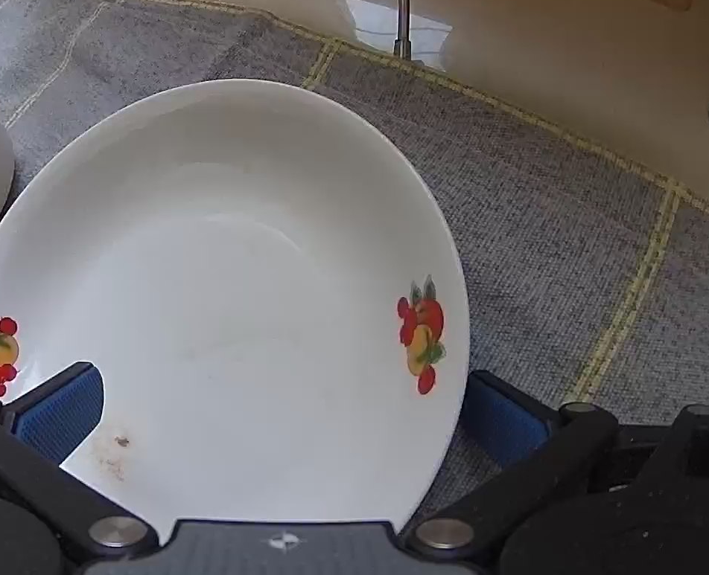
[request] Is point (389, 326) nearer to the camera than point (644, 442), or the other way round?
[reply] Point (644, 442)
[request] Is point (344, 489) nearer to the camera than point (626, 76), or the other way round?
[reply] Point (344, 489)
[request] camera to point (628, 105) distance pls
[reply] 180 millimeters
[request] If I'm looking through this camera, how far away is point (495, 68)?
[reply] 196 millimeters
